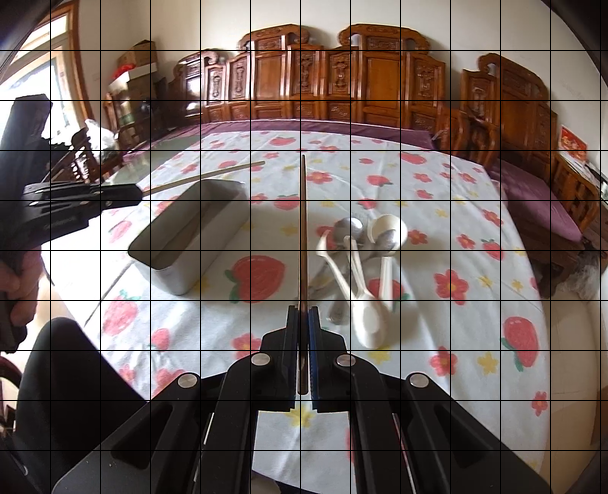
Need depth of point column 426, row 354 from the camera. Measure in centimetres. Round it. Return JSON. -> {"estimate_cm": 21}
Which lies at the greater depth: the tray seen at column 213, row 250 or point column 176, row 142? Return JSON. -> {"estimate": "point column 176, row 142"}
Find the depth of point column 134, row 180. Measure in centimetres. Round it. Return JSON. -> {"estimate_cm": 61}
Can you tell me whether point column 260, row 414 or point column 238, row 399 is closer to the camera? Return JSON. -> {"estimate": "point column 238, row 399"}
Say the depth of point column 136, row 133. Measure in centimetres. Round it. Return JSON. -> {"estimate_cm": 133}
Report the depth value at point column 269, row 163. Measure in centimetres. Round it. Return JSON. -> {"estimate_cm": 54}
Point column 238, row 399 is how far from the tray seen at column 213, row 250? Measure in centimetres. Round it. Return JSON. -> {"estimate_cm": 29}
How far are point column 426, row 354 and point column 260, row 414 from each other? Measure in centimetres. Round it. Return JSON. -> {"estimate_cm": 18}
